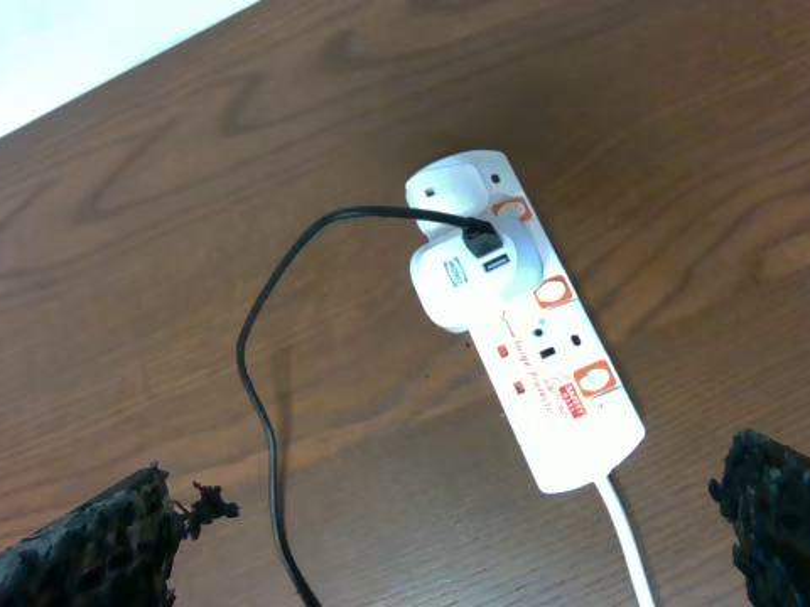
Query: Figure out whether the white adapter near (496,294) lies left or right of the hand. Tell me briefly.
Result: Relative to my fingers, the white adapter near (496,294) is on my right.
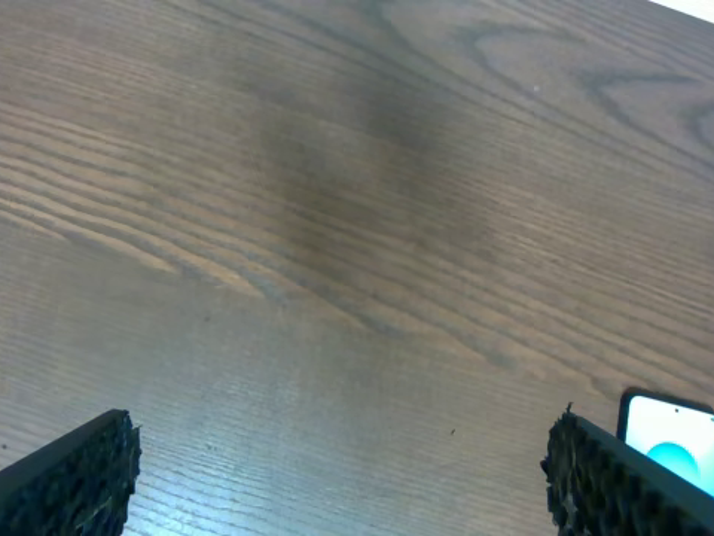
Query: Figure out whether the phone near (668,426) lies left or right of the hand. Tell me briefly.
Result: Relative to my fingers, the phone near (668,426) is on my right.
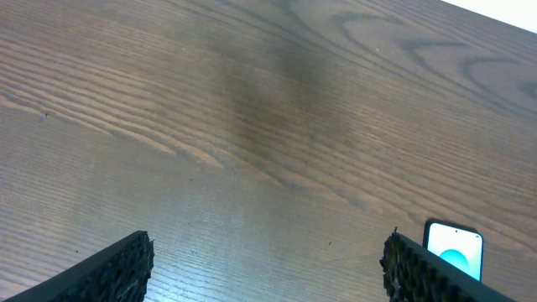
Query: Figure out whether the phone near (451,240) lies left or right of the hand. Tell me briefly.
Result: Relative to my fingers, the phone near (451,240) is on my right.
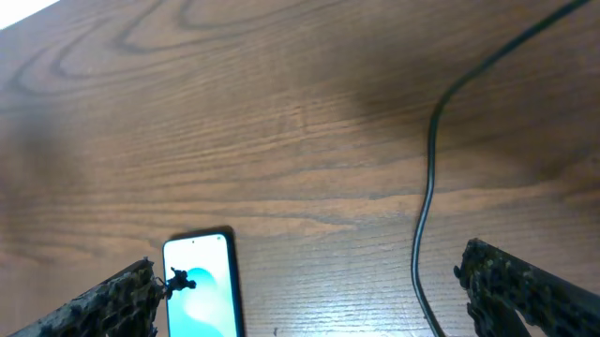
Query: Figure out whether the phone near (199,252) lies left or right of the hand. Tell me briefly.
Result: Relative to my fingers, the phone near (199,252) is on my left.
